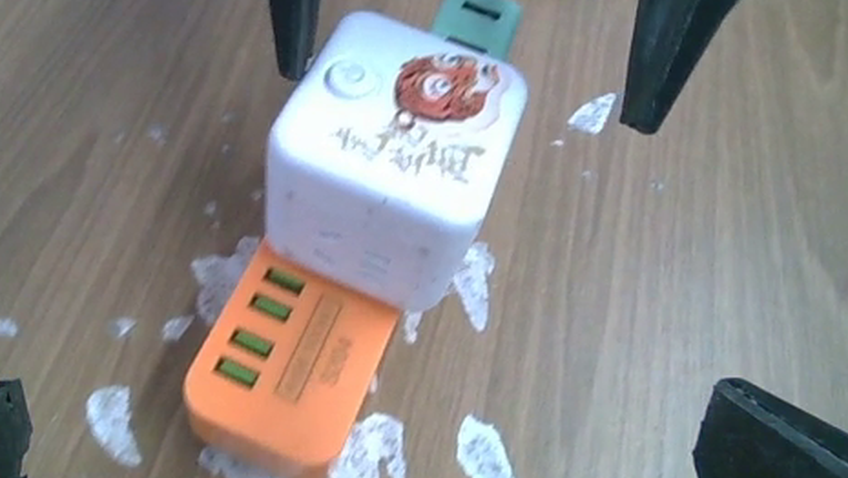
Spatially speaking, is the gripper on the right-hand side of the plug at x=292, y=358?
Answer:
Yes.
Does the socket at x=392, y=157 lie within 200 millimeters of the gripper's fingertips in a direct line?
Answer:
Yes.
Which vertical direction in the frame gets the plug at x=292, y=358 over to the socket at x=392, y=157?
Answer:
Up.
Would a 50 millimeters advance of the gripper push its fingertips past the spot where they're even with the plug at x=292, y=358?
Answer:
No.
